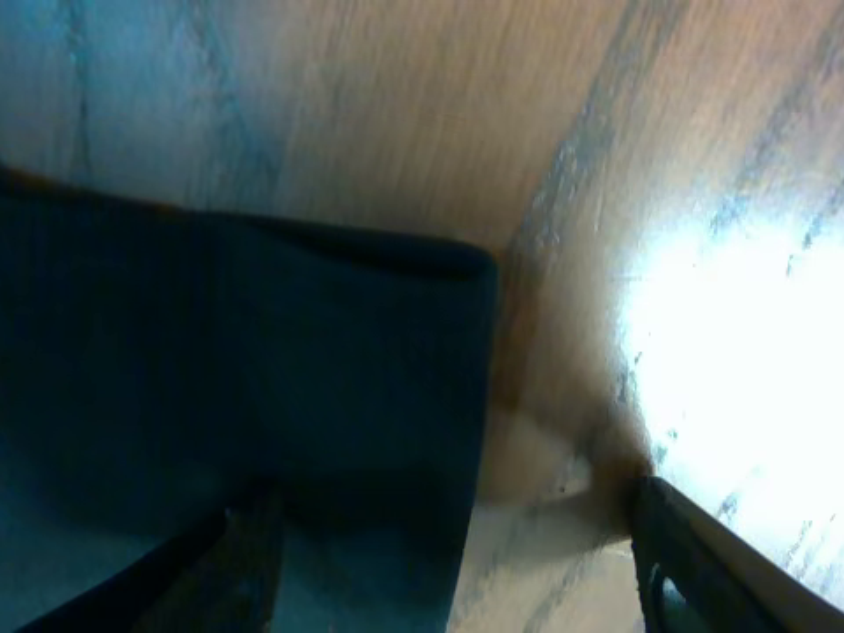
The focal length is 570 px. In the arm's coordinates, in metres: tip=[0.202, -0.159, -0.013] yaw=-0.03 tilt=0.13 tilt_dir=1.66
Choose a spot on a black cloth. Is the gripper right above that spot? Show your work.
Black cloth: pixel (160, 354)
Spot straight below the gripper: (458, 518)
Offset right in the image: about -0.046 m
Offset up in the image: about 0.030 m
Image right, in the arm's axes = (cos(yaw), sin(yaw)) = (cos(-0.03), sin(-0.03)) = (1.000, -0.030)
Image up, in the arm's axes = (-sin(yaw), cos(yaw)) = (0.030, 1.000)
Move = offset right * image right + offset up * image up = -0.046 * (1.000, -0.030) + 0.030 * (0.030, 1.000) = (-0.045, 0.031) m
Target = tip + move = (0.202, -0.159) + (-0.045, 0.031) = (0.157, -0.128) m
Distance to move = sqrt((-0.045)^2 + 0.031^2) = 0.055 m
Lined up (within 0.02 m)? 0.055 >= 0.02, so no
